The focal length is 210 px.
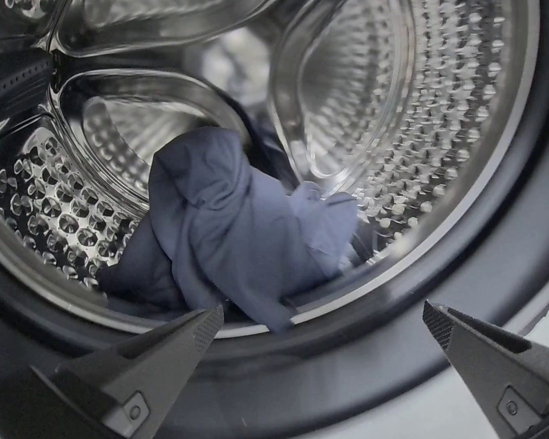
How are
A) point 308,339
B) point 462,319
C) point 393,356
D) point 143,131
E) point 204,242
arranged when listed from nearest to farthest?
point 462,319 → point 393,356 → point 308,339 → point 204,242 → point 143,131

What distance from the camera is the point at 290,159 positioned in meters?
0.291

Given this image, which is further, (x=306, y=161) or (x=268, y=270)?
(x=306, y=161)

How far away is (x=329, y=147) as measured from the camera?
0.291m

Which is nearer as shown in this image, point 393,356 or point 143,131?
point 393,356

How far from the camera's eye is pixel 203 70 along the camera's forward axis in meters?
0.211

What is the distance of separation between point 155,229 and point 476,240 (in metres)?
0.268

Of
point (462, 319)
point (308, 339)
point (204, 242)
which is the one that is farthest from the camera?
point (204, 242)

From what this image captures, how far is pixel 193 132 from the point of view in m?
0.190

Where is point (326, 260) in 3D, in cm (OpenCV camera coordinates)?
(5.4, 4.5, 22.4)

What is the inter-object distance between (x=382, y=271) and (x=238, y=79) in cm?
24.7

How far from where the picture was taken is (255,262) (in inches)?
6.52

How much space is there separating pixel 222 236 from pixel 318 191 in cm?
15.3

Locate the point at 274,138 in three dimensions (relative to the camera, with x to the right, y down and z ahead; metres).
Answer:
(-0.003, -0.104, 0.267)

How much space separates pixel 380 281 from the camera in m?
0.136

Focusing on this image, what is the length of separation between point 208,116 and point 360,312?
10.05 inches

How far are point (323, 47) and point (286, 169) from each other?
0.547 feet

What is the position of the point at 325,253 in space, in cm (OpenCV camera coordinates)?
(5.5, 3.7, 22.9)

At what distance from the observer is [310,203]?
25.3cm

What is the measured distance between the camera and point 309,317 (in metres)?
0.139

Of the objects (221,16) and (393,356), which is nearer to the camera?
(393,356)

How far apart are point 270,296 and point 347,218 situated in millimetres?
154

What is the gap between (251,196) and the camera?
0.193m
